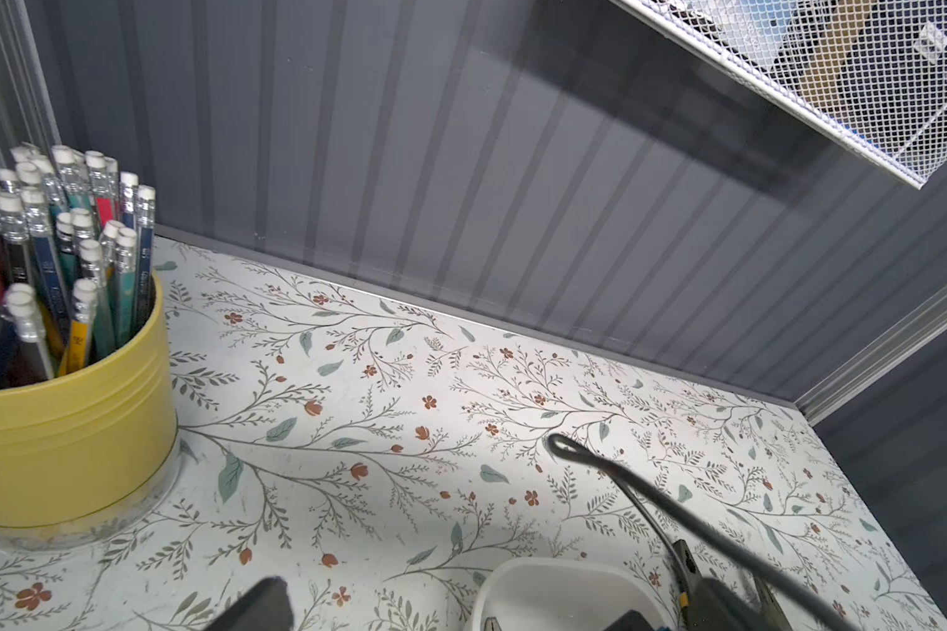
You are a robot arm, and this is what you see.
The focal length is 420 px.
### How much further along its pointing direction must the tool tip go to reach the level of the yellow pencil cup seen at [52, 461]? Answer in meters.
The yellow pencil cup seen at [52, 461]: 0.099m.

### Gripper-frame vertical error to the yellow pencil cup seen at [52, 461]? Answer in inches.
Move the gripper 1.8in down.

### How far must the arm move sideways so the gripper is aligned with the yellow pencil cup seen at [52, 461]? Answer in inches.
8.3in to the left, approximately.

